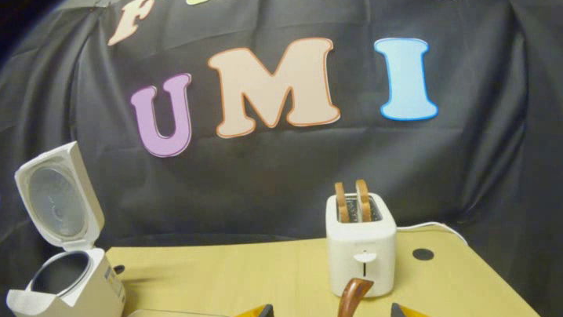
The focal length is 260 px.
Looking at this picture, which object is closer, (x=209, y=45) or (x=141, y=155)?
(x=209, y=45)

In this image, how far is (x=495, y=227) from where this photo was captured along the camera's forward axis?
23.04 inches

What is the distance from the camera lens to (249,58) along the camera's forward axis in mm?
706

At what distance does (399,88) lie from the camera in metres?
0.649

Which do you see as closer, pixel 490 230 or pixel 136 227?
pixel 490 230

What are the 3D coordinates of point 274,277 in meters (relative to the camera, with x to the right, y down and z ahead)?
(-0.027, 0.295, 0.504)

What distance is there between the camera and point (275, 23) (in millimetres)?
691

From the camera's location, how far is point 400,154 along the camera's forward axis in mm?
663

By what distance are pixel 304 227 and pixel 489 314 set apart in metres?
0.594

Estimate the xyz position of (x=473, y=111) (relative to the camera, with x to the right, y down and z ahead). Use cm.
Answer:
(54.9, -20.0, 58.4)

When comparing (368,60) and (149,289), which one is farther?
(368,60)

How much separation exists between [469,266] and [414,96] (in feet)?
1.783

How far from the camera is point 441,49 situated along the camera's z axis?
1.978 feet

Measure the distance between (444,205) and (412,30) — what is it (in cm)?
65.3

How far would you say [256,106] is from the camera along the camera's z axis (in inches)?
28.52

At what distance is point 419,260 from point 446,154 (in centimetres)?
36.4

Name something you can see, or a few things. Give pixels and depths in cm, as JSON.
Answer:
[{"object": "toaster", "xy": [361, 253], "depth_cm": 36.5}, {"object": "desk", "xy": [244, 273], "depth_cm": 53.4}]

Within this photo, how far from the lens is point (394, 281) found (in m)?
0.417
